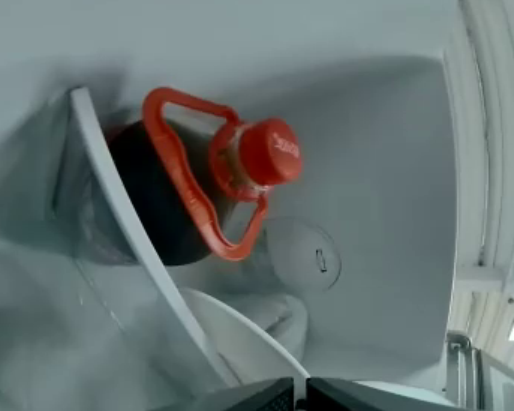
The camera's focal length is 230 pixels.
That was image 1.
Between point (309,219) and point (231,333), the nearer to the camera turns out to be point (231,333).
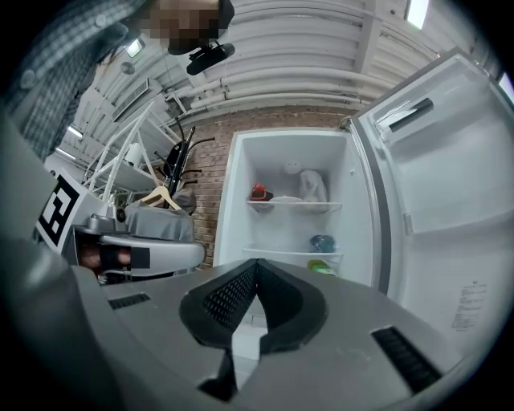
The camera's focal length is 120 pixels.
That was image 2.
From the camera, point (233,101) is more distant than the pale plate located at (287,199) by twenty-six inches.
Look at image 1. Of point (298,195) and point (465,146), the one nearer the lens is point (298,195).
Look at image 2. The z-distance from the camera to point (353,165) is fourteen inches.
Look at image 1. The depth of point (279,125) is four inches.
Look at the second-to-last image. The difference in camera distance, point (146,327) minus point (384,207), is four inches.
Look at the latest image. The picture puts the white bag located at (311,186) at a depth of twenty-three inches.
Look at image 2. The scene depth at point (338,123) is forty inches.
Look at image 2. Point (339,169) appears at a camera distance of eighteen inches.
